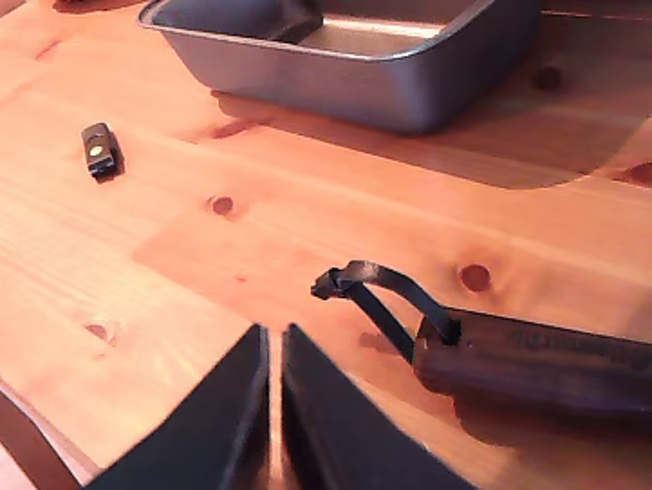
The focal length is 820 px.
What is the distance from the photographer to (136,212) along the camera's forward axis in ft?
1.587

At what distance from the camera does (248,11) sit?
602mm

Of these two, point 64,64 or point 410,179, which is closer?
point 410,179

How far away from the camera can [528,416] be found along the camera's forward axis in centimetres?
29.5

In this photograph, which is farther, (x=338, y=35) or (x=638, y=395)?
(x=338, y=35)

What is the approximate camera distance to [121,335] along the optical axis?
39.7 centimetres

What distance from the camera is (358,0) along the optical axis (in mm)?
583

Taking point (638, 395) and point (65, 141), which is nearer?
point (638, 395)

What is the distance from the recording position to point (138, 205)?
48.9 cm

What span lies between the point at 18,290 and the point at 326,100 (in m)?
0.206

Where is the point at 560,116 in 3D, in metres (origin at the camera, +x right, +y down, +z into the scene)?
(0.119, -0.066, 0.425)

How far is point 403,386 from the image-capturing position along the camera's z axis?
322 millimetres

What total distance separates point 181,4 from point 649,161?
1.104 ft

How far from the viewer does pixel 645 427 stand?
0.890ft

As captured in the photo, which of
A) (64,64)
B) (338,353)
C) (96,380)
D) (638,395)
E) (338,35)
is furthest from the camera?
(64,64)

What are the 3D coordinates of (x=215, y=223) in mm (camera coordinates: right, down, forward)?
(-60, -12, 448)

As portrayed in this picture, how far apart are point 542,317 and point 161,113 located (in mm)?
347

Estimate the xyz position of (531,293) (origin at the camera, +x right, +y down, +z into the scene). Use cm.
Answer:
(8.1, 1.9, 33.8)

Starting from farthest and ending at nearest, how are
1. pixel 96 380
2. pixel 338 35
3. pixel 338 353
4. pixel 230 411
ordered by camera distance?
pixel 338 35 > pixel 96 380 > pixel 338 353 > pixel 230 411

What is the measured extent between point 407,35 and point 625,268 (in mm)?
278

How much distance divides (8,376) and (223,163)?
0.175 meters

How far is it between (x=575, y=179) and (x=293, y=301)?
0.139 meters

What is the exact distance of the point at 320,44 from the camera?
1.952ft
